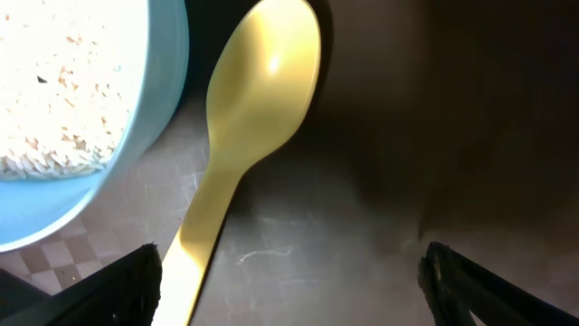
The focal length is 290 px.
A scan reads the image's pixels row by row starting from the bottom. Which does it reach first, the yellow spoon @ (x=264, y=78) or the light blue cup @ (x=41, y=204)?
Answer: The light blue cup
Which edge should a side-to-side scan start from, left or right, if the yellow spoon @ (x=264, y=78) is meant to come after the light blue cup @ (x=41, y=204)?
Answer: Left
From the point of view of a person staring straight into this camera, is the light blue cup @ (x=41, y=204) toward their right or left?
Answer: Right
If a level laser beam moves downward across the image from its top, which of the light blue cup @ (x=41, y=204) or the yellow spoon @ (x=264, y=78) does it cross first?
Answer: The yellow spoon
